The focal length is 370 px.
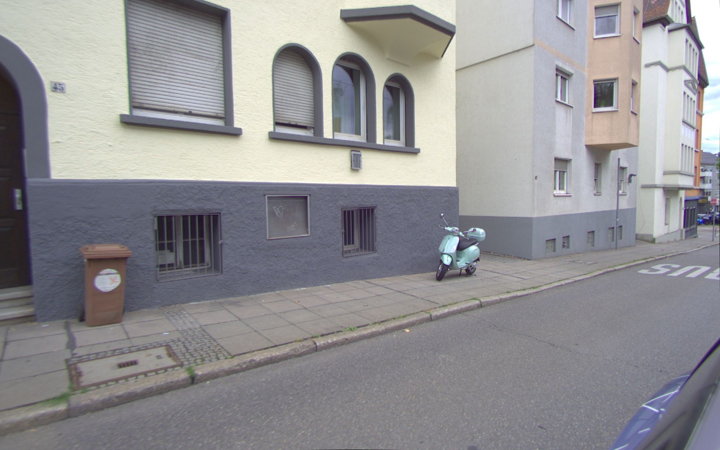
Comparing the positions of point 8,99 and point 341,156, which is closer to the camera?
point 8,99

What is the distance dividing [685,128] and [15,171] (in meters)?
33.2

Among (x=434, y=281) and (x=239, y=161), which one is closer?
(x=239, y=161)

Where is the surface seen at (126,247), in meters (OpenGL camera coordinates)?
(-2.91, -0.33, -4.73)

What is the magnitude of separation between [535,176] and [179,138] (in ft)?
36.3

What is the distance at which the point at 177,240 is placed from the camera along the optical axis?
19.1 feet

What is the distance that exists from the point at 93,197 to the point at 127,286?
118 cm

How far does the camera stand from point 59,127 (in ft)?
14.9

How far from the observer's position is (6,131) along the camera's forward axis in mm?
4639

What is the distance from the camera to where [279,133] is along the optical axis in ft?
20.8

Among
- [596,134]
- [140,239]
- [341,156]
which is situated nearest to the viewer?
[140,239]

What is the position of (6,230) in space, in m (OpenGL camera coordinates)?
(-4.36, -0.12, -4.65)

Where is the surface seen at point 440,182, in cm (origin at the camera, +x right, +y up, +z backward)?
(215, 93, -937)

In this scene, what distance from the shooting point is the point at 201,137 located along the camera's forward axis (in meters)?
5.64

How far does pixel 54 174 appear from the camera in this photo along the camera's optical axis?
4535mm

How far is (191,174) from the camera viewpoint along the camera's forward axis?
5.56 metres

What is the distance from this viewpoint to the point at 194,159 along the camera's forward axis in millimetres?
5575

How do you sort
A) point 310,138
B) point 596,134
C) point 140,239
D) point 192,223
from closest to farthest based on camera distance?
point 140,239 → point 192,223 → point 310,138 → point 596,134

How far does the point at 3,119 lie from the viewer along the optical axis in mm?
4588

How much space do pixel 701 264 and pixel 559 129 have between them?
644cm

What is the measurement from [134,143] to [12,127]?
4.39 ft

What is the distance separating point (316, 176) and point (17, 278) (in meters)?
4.49

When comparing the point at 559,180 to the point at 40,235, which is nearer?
the point at 40,235
